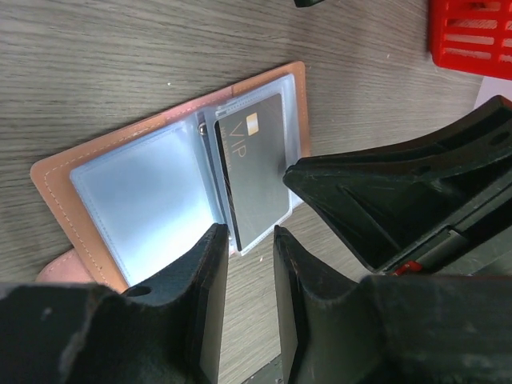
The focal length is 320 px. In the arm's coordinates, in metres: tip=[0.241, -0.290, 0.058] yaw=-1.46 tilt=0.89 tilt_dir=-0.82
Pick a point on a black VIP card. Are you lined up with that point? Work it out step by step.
Black VIP card: pixel (250, 134)
Going straight down, the gripper lands at: (204, 208)
Offset right in the picture ≈ 0.028 m
Offset up in the picture ≈ 0.038 m
Picture right, in the arm's axes = (cos(yaw), sin(yaw)) = (cos(-1.46), sin(-1.46)) = (0.111, -0.994)
Picture up, in the arm's axes = (-sin(yaw), cos(yaw)) = (0.994, 0.111)
Move = offset right * picture right + offset up * picture up = 0.028 * (0.111, -0.994) + 0.038 * (0.994, 0.111) = (0.041, -0.024) m
Target = tip + move = (0.241, -0.290) + (0.041, -0.024) = (0.282, -0.314) m
Length of the move = sqrt(0.041^2 + (-0.024)^2) = 0.048 m
Lined up (within 0.02 m)? 0.048 >= 0.02, so no
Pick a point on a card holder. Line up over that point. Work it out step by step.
Card holder: pixel (152, 194)
Going straight down, the gripper lands at: (204, 208)
Offset right in the picture ≈ -0.028 m
Offset up in the picture ≈ 0.016 m
Picture right, in the arm's axes = (cos(yaw), sin(yaw)) = (cos(-1.46), sin(-1.46)) = (0.111, -0.994)
Picture up, in the arm's axes = (-sin(yaw), cos(yaw)) = (0.994, 0.111)
Move = offset right * picture right + offset up * picture up = -0.028 * (0.111, -0.994) + 0.016 * (0.994, 0.111) = (0.013, 0.030) m
Target = tip + move = (0.241, -0.290) + (0.013, 0.030) = (0.254, -0.260) m
Length of the move = sqrt(0.013^2 + 0.030^2) = 0.033 m
Already lined up (within 0.02 m)? 0.033 >= 0.02, so no
